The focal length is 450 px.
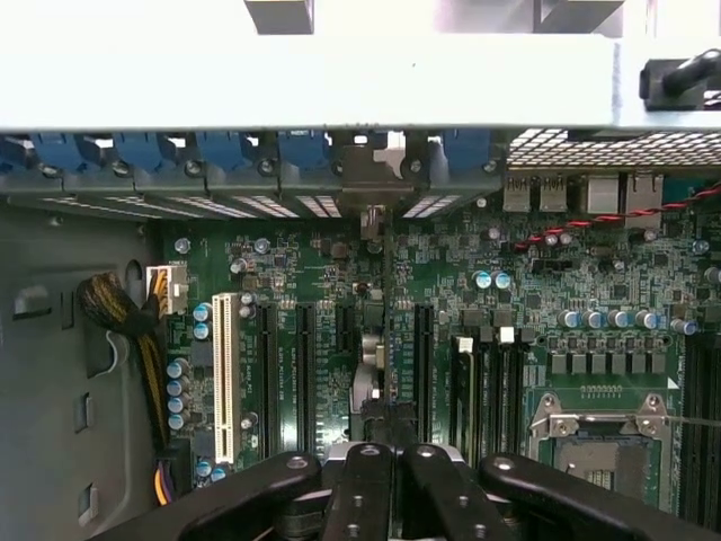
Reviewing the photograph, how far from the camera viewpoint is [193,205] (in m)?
0.163

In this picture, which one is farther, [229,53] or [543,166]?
[543,166]

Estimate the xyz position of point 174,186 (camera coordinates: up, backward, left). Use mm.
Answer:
(25, -122, 51)

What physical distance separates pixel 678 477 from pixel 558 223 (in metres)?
0.152

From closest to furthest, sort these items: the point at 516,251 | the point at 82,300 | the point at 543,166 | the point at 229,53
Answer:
the point at 229,53, the point at 82,300, the point at 543,166, the point at 516,251

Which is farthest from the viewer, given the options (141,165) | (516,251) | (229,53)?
(516,251)

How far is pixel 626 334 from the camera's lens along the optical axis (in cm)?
23.1

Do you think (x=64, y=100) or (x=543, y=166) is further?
(x=543, y=166)

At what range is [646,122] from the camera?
82mm

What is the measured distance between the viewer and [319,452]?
0.234 m

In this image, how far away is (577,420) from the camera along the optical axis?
23.2cm

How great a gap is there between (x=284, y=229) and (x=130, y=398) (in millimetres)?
111

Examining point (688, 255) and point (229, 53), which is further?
point (688, 255)

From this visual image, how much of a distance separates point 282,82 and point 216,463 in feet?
0.681

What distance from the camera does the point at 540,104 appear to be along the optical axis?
80 millimetres

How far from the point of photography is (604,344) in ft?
0.760

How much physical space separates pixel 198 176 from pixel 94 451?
0.136 meters

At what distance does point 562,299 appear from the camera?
231mm

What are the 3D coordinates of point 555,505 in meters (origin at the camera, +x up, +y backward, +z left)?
(-0.046, -0.088, -0.040)

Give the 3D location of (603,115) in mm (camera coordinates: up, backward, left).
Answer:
(29, -80, -45)

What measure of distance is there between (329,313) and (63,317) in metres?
0.117

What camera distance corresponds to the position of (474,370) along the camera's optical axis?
227mm

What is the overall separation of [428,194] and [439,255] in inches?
4.04
